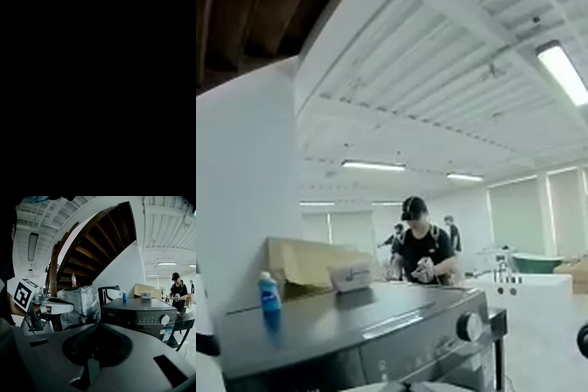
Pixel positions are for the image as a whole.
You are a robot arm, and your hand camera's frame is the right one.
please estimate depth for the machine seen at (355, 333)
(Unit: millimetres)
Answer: 417 millimetres.
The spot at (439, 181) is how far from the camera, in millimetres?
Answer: 5404 millimetres.
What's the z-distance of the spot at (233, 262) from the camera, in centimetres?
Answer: 146.6 centimetres.
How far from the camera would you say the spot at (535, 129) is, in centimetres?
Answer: 398.4 centimetres.
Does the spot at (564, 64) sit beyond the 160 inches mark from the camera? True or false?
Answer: False.
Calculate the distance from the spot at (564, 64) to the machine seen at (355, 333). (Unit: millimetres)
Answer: 2407 millimetres.
